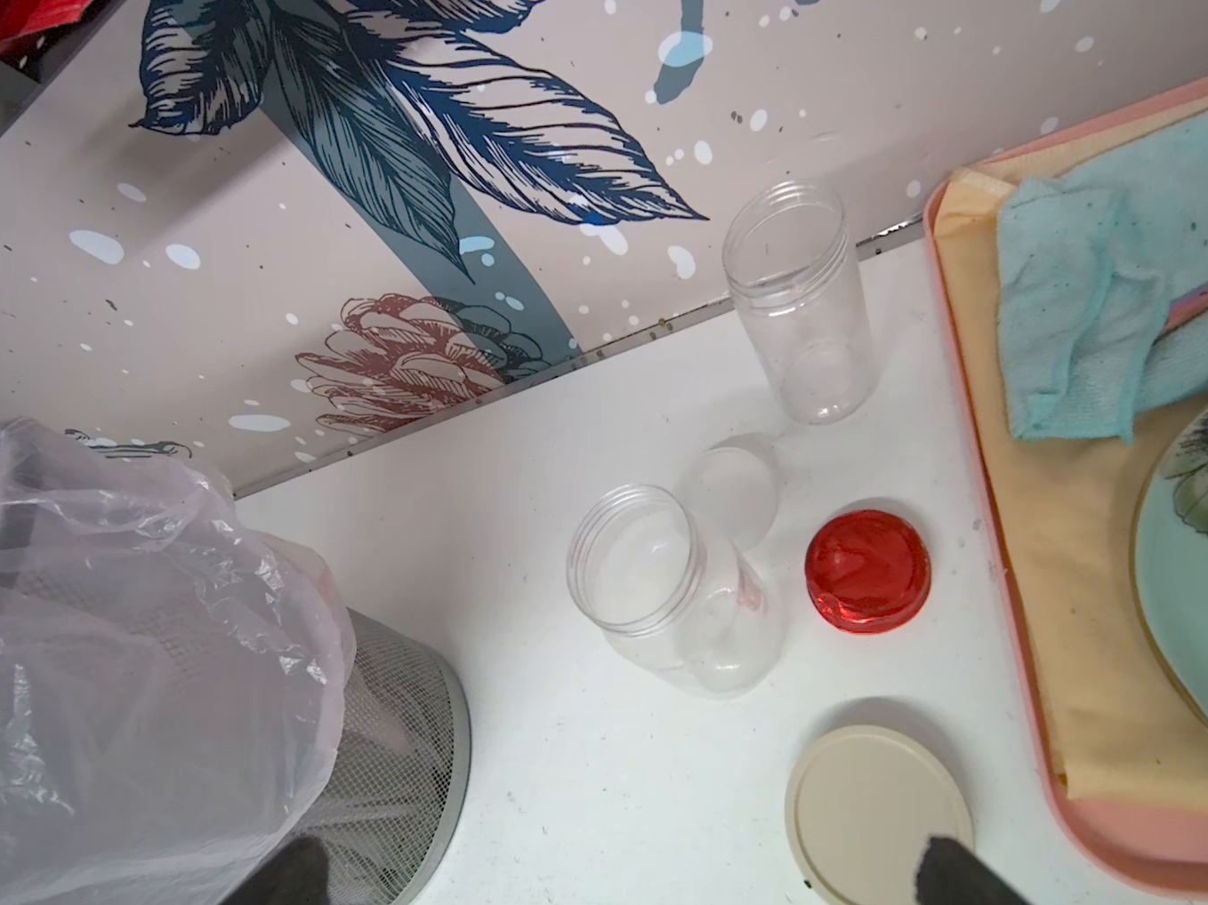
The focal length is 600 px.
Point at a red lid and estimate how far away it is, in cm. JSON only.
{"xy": [865, 561], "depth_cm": 32.4}
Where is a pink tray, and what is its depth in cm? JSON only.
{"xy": [1186, 853], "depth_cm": 23.1}
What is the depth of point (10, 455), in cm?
22.4
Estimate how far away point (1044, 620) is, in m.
0.27
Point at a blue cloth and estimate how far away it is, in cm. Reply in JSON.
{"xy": [1121, 235], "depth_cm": 30.9}
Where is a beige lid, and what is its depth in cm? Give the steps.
Location: (872, 794)
Opposite edges: (821, 895), (924, 748)
Apparent size = √((924 - 821)² + (895 - 748)²) = 179 px
Real size ≈ 8.0 cm
Depth = focal length · real size / apparent size = 600 · 8.0 / 179 = 26.8 cm
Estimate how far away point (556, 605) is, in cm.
42.5
